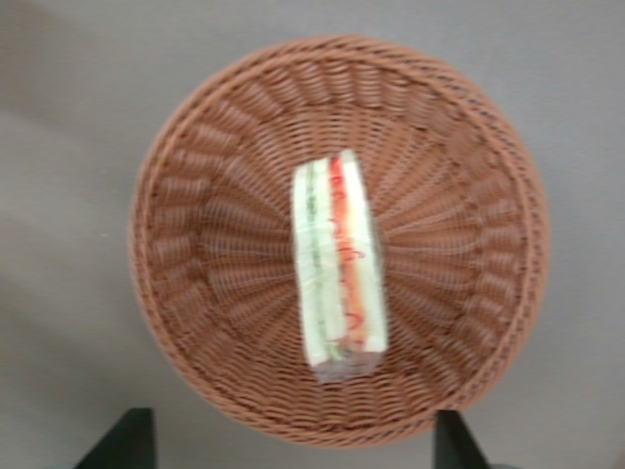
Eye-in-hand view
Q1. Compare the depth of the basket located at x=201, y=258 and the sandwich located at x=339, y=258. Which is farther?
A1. basket

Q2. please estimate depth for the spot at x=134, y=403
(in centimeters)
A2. 43

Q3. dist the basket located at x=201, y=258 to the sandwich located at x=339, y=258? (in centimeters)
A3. 15

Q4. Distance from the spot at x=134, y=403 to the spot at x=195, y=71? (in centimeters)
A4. 29

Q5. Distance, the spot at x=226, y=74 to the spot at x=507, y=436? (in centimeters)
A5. 37

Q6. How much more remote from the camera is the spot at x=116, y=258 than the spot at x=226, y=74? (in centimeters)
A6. 9

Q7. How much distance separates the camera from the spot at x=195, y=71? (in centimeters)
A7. 37

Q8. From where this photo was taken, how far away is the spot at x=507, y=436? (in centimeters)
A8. 39

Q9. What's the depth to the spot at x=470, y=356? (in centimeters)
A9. 34

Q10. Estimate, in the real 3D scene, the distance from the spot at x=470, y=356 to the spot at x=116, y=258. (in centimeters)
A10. 30

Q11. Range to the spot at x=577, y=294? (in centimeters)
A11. 37

